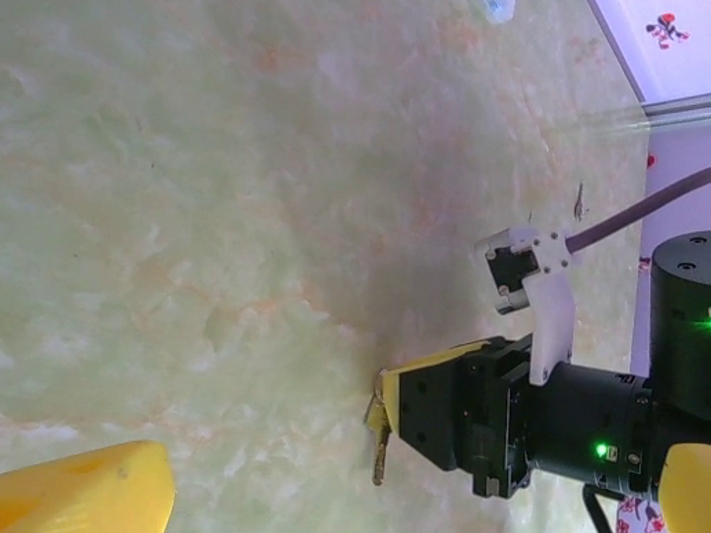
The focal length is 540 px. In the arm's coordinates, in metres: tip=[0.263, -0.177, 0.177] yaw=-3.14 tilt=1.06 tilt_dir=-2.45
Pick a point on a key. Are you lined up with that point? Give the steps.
Key: pixel (382, 434)
Going straight down, the gripper lands at: (48, 365)
Offset right in the picture: about 0.188 m
Offset up in the picture: about -0.056 m
Picture right, in the arm's axes = (cos(yaw), sin(yaw)) = (cos(-3.14), sin(-3.14)) = (-1.000, -0.002)
Picture up, in the arm's axes = (-sin(yaw), cos(yaw)) = (0.002, -1.000)
Move = offset right * picture right + offset up * picture up = 0.188 * (-1.000, -0.002) + (-0.056) * (0.002, -1.000) = (-0.188, 0.056) m
Goal = tip + move = (0.263, -0.177) + (-0.188, 0.056) = (0.075, -0.121) m
Distance to move = sqrt((-0.188)^2 + 0.056^2) = 0.196 m
Lined up (within 0.02 m)? 0.196 >= 0.02, so no
